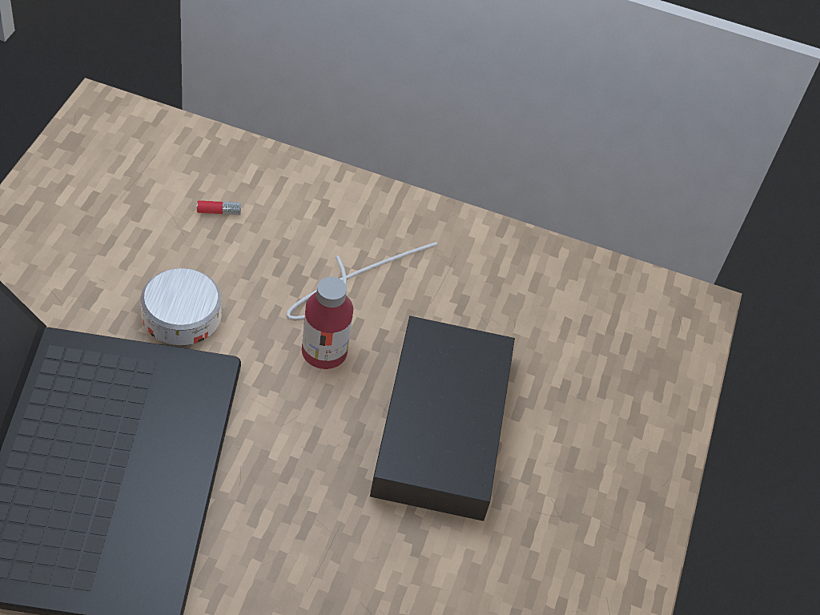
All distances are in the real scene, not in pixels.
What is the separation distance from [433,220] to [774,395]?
1301 millimetres

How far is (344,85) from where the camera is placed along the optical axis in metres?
1.882

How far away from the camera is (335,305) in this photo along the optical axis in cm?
130.0

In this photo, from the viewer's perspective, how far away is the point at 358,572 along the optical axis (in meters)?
1.220

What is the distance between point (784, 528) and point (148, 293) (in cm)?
147.6

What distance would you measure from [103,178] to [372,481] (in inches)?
20.40

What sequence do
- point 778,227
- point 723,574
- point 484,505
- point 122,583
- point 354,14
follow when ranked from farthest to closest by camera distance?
point 778,227
point 723,574
point 354,14
point 484,505
point 122,583

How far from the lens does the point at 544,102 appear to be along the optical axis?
1787 millimetres

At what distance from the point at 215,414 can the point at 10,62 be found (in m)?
1.890

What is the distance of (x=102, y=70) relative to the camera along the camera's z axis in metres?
2.939

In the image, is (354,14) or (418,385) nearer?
(418,385)

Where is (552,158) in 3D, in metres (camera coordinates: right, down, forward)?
(0.207, -0.215, 1.856)

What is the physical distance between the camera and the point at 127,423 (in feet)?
4.193

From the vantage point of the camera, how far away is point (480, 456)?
1.276 metres

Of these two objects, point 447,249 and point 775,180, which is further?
point 775,180

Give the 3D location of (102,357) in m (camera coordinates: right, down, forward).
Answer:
(-0.318, 0.052, 1.325)

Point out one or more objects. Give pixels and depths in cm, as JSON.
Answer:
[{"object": "battery", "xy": [219, 207], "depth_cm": 147.7}]

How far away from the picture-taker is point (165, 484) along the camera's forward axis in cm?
124.1
